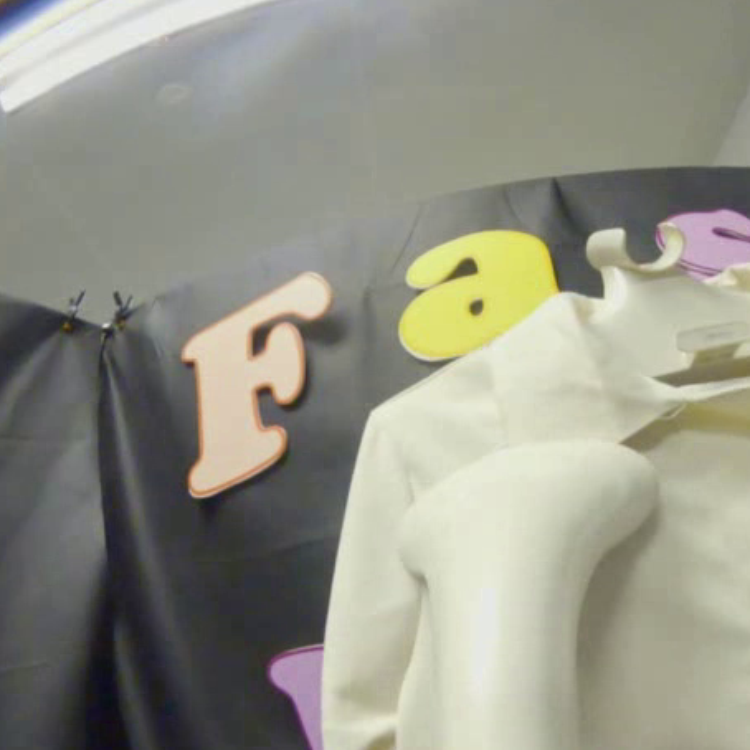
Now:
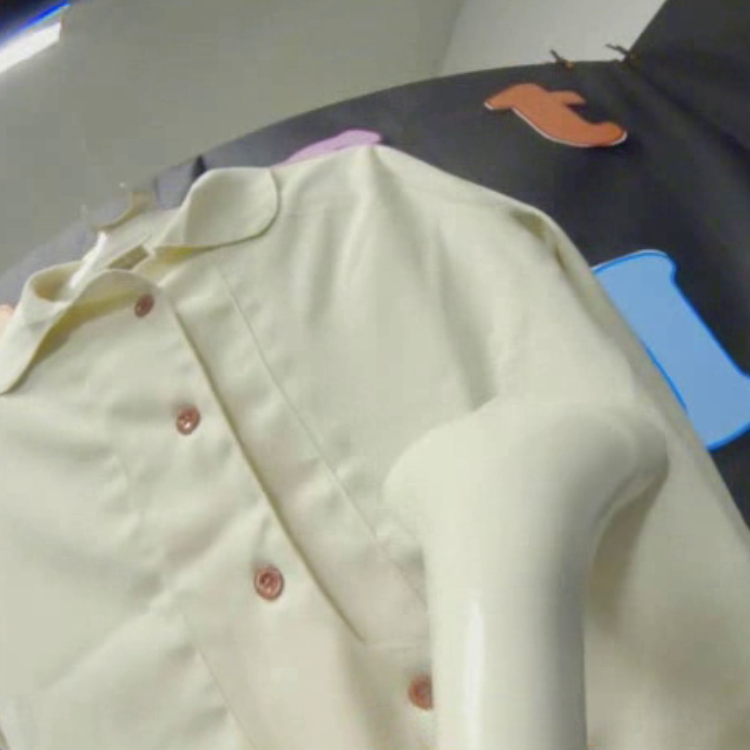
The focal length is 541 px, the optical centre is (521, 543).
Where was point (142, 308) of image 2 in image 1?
out of view
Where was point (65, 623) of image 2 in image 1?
out of view
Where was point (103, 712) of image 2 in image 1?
out of view
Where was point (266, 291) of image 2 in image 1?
out of view
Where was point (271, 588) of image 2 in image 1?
out of view
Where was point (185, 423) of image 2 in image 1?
out of view
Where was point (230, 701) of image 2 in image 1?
out of view
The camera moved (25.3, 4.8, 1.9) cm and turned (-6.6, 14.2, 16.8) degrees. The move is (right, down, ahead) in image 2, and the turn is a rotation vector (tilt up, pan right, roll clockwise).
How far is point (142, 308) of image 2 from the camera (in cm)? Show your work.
Same point in image 1: out of view, so can't triangulate
Estimated depth: about 21.7 cm
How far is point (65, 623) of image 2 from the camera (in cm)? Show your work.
Same point in image 1: out of view, so can't triangulate
Estimated depth: about 19.0 cm
